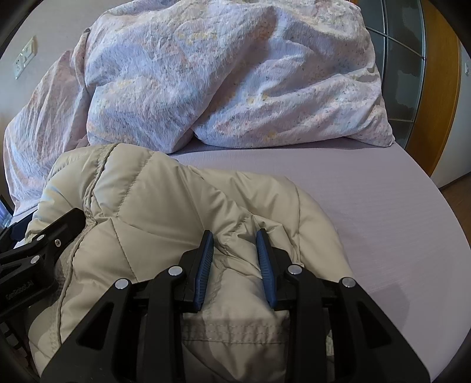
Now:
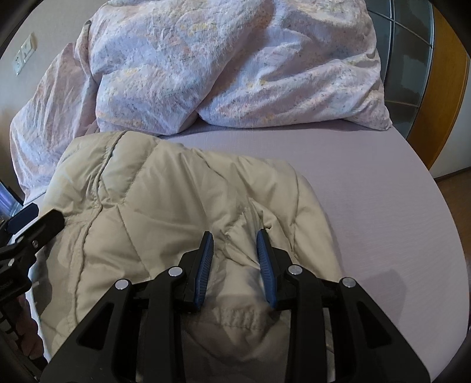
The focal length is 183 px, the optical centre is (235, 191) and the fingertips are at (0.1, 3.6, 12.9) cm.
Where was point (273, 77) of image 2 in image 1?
[275, 91]
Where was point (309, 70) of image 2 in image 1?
[312, 85]
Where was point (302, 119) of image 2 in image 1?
[306, 138]
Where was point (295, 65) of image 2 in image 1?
[298, 79]
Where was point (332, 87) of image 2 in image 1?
[336, 102]
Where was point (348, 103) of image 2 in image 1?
[353, 119]
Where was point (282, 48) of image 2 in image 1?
[285, 61]
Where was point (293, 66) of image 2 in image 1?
[296, 80]
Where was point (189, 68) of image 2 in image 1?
[186, 80]
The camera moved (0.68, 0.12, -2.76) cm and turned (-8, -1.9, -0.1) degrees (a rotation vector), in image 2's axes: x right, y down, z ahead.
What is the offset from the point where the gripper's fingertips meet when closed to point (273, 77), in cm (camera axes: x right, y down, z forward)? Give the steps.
Match in image 1: (275, 91)
Lens distortion: too large to triangulate
Depth by eye: about 22.1 cm
Right of the camera: about 5.4 cm
Down from the camera: about -16.4 cm
Offset = (right, down, depth) - fingertips = (5.4, -16.4, 22.1) - (0.1, 3.6, 12.9) = (5.3, -20.0, 9.2) cm
Would the fingertips close on that exact spot? no
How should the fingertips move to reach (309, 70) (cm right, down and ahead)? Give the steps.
Match in image 1: (312, 85)
Lens distortion: too large to triangulate
Depth by eye: about 21.5 cm
Right of the camera: about 11.2 cm
Down from the camera: about -18.4 cm
Offset = (right, down, depth) - fingertips = (11.2, -18.4, 21.5) - (0.1, 3.6, 12.9) = (11.1, -22.0, 8.6) cm
Would the fingertips close on that exact spot? no
